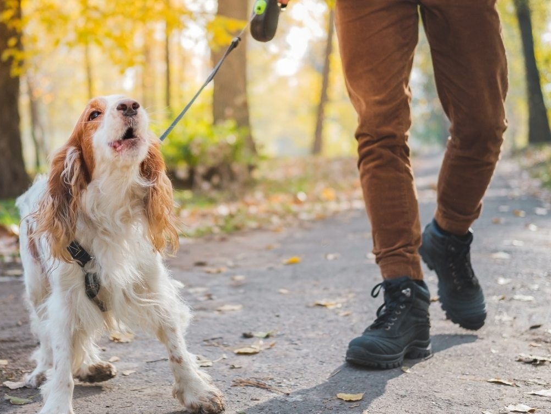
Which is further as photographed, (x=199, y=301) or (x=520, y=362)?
(x=199, y=301)

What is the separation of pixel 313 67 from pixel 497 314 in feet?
136

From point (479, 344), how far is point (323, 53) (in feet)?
105

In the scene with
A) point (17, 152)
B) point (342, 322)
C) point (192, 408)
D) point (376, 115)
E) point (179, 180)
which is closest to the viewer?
point (192, 408)

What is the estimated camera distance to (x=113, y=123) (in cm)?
254

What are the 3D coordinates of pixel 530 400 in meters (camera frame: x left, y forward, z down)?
(-0.95, 2.58, 0.72)

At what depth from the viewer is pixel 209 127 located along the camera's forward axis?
1281 cm

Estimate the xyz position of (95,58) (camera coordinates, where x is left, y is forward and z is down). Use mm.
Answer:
(9736, 35502, -7995)

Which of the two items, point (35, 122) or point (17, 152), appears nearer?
point (17, 152)

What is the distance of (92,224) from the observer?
2.68 meters

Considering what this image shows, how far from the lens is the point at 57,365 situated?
101 inches

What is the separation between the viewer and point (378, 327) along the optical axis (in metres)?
3.07

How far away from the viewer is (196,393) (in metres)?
2.63

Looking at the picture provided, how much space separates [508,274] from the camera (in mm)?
4955

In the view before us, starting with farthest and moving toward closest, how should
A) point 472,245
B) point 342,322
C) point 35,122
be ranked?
point 35,122
point 472,245
point 342,322

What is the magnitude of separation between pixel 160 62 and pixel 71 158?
30.0 meters

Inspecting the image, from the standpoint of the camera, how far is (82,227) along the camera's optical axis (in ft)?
8.71

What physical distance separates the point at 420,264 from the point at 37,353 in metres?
1.85

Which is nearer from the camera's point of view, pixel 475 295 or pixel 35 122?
pixel 475 295

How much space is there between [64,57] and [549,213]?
28.9m

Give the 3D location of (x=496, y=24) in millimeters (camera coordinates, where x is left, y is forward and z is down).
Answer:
(-980, 3063, -810)

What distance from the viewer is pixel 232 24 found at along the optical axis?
10.3 metres

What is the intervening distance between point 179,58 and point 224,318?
1209 inches
